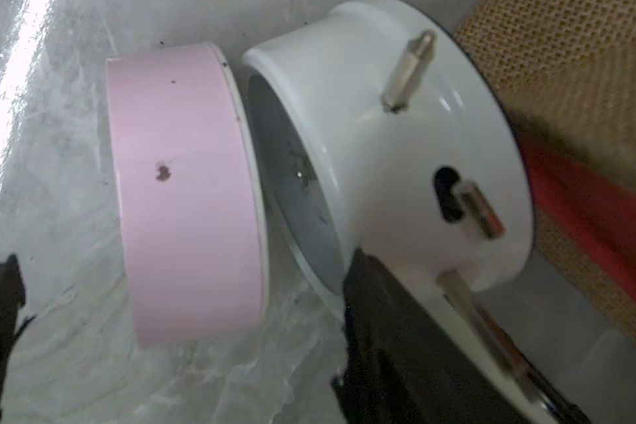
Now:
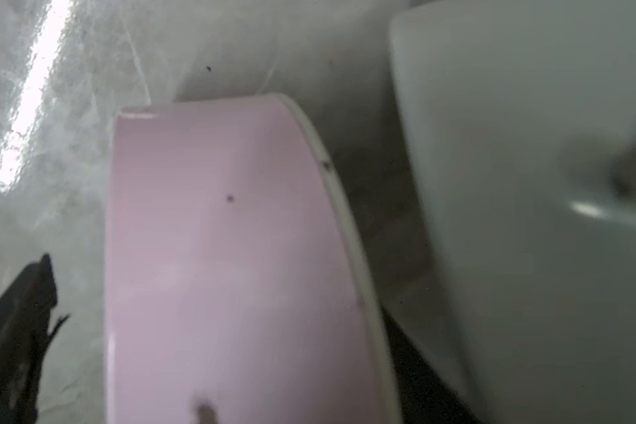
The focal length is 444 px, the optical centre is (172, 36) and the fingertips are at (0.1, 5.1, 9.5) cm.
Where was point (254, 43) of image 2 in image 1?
[192, 23]
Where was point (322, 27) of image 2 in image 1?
[236, 10]
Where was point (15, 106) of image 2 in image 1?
[23, 78]
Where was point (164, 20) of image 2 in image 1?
[129, 10]
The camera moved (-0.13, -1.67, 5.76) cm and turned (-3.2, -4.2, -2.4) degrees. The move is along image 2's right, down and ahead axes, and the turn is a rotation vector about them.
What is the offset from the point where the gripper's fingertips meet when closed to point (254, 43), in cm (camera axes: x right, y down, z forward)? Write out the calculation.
Same point in image 1: (192, 23)
Lens distortion: small
Corrected for the turn = (192, 23) rotated by (3.2, 4.2, 2.4) degrees = (226, 0)
Parallax in y = 0 - 43 = -43 px
Pixels from centre = 0 - 36 = -36 px
Depth = (focal length * move down - pixels from centre * move ahead) / parallax = (444 * (-1.67) - (-36) * 5.76) / (-43) = (-741.48 - (-207.36)) / (-43) = -534.12 / (-43) = 12.4 cm
Right of the camera = (x - centre x) * depth / focal length = (254 - 172) * 12.4 / 444 = 2.3 cm
Down from the camera = (y - centre y) * depth / focal length = (43 - 36) * 12.4 / 444 = 0.2 cm
Offset = (right, down, depth) - fingertips = (2.3, 0.2, 12.4) - (0.1, 5.1, 9.5) = (2.2, -4.9, 2.9) cm
Between the fingers? no
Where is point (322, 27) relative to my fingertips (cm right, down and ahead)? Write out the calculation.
Same point in image 1: (236, 10)
Lens distortion: small
Corrected for the turn = (236, 10) rotated by (3.2, 4.2, 2.4) degrees = (272, -12)
Parallax in x = 272 - 322 = -50 px
Pixels from centre = 272 - 172 = 100 px
Depth = (focal length * move right - pixels from centre * move ahead) / parallax = (444 * (-0.13) - 100 * 5.76) / (-50) = (-57.72 - 576) / (-50) = -633.72 / (-50) = 12.7 cm
Right of the camera = (x - centre x) * depth / focal length = (322 - 172) * 12.7 / 444 = 4.3 cm
Down from the camera = (y - centre y) * depth / focal length = (27 - 36) * 12.7 / 444 = -0.3 cm
Offset = (right, down, depth) - fingertips = (4.3, -0.3, 12.7) - (0.1, 5.1, 9.5) = (4.2, -5.4, 3.2) cm
Between the fingers? no
